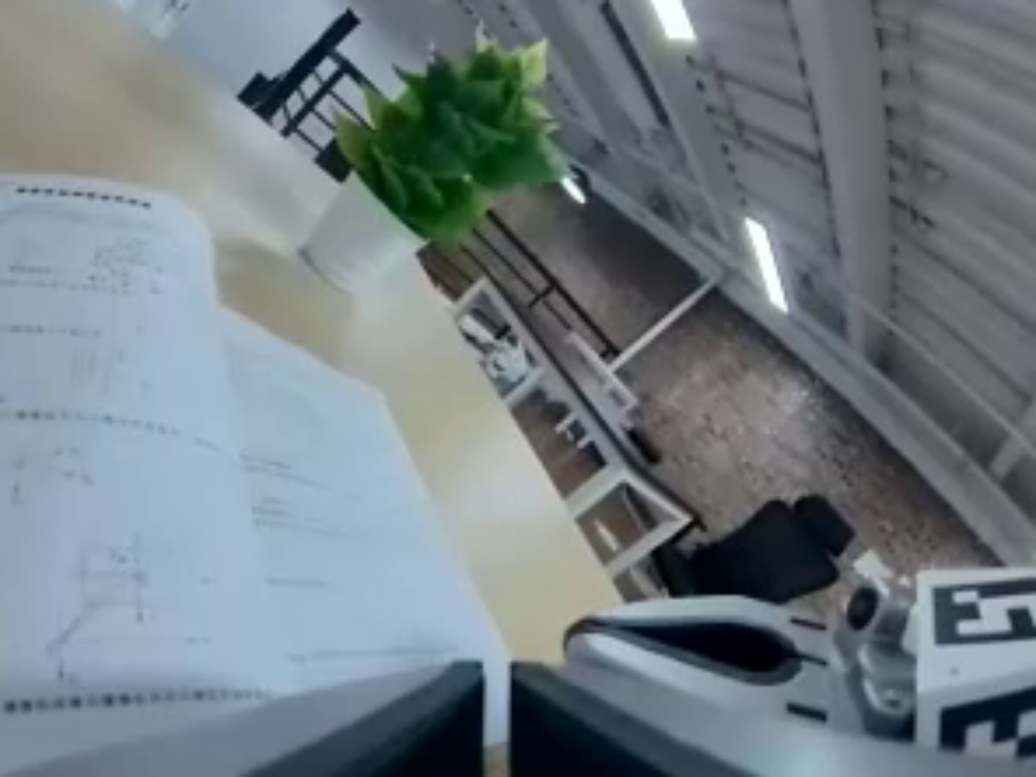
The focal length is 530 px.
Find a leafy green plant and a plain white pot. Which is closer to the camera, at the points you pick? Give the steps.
Leafy green plant: at (463, 134), depth ≈ 44.0 cm
Plain white pot: at (362, 239), depth ≈ 48.8 cm
Compare the depths: 44.0 < 48.8
Answer: leafy green plant
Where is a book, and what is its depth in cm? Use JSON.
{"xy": [113, 502], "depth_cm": 11.4}
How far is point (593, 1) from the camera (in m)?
3.45
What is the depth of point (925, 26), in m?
1.66
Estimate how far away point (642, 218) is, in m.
4.51
